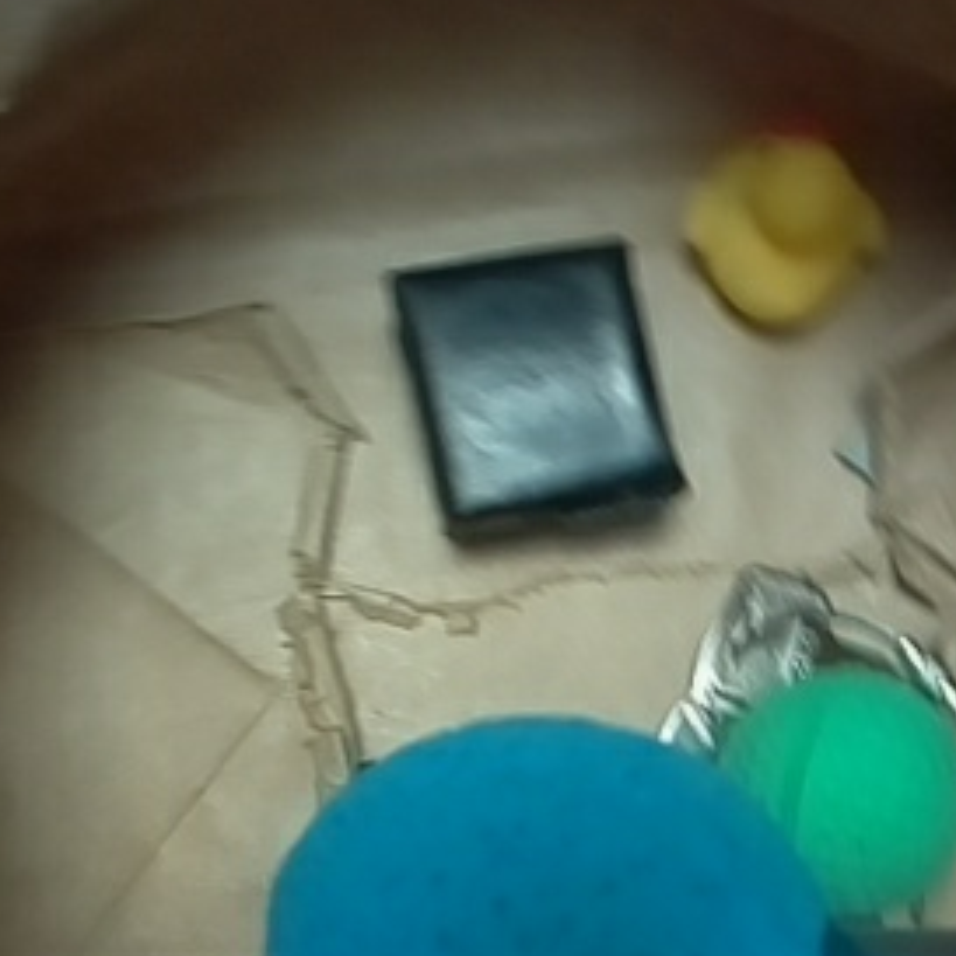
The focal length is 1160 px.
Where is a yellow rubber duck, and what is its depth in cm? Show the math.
Position in the image: (782, 229)
Edge pixels: (718, 163), (845, 289)
Size in pixels = sqrt((845 - 718)^2 + (289 - 163)^2) = 179 px
Actual size: about 3.6 cm
Depth = focal length * actual size / size in pixels = 1160 * 3.6 / 179 = 23.3 cm
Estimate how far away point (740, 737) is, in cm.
19.5
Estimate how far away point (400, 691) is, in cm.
22.4
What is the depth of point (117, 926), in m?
0.216
